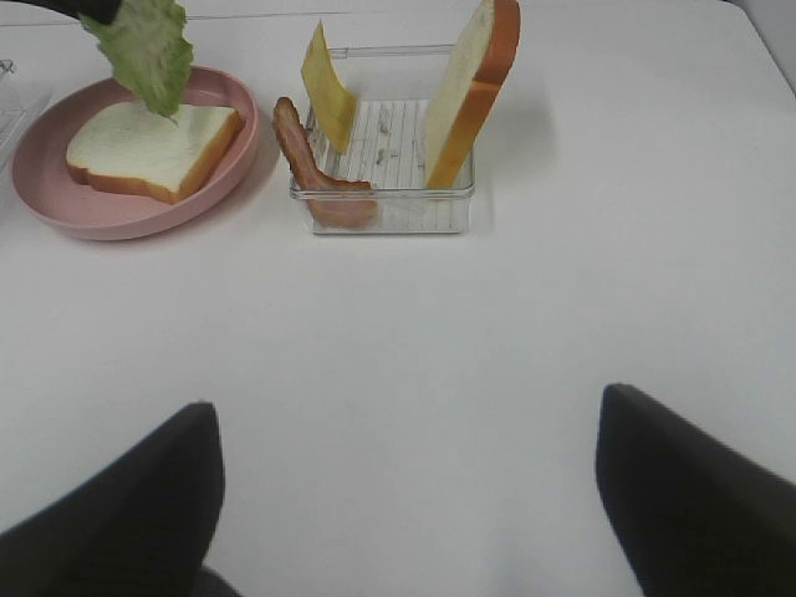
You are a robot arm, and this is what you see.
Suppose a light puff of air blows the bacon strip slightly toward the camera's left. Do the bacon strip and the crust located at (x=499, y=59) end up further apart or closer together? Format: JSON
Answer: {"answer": "further apart"}
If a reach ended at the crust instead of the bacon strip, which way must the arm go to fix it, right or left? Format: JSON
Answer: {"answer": "left"}
